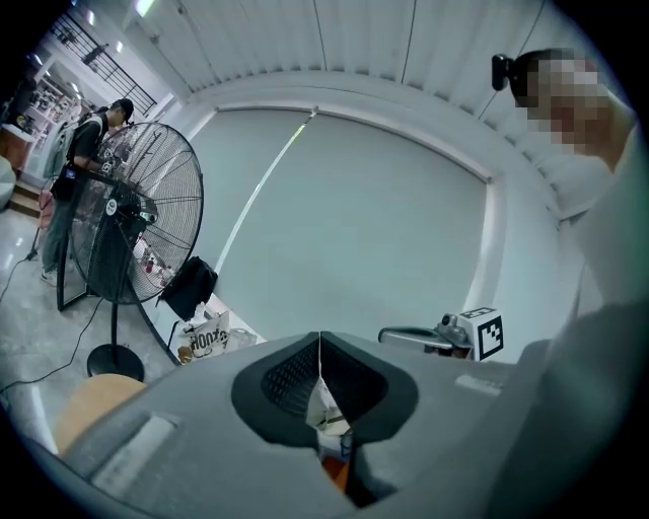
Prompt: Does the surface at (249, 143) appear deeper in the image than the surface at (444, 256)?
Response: yes

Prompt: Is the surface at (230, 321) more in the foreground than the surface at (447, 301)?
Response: no

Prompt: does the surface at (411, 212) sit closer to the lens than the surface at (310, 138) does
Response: yes

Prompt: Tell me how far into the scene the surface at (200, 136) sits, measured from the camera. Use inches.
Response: It's roughly 58.9 inches from the lens.

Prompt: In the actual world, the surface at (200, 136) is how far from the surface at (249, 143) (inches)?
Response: Straight line: 46.8 inches.

